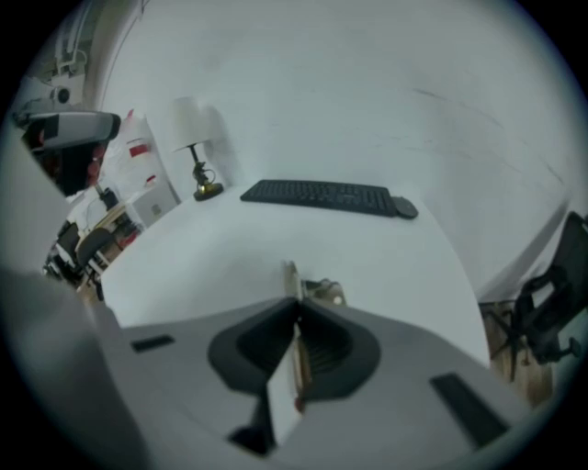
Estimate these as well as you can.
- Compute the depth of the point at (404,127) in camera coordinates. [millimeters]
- 255 mm from the camera.
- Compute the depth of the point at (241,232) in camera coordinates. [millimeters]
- 308 mm from the camera.
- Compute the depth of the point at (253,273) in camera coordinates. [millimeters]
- 224 mm from the camera.
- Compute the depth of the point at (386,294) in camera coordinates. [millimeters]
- 169 mm from the camera.
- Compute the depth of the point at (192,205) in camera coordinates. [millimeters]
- 473 mm from the camera.
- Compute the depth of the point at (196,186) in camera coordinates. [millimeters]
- 661 mm from the camera.
